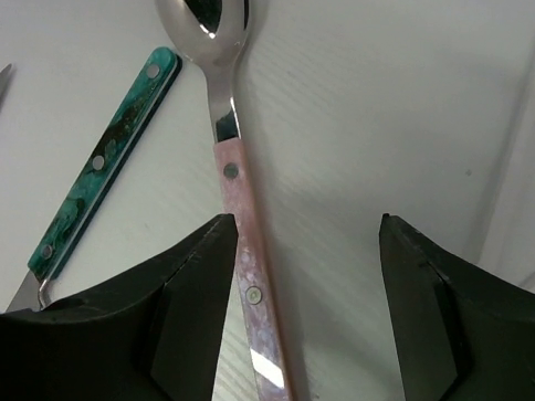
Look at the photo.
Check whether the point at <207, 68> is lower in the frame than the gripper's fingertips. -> no
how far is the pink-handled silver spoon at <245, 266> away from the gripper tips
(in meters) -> 0.030m
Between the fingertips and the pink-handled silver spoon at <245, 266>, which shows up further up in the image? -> the fingertips
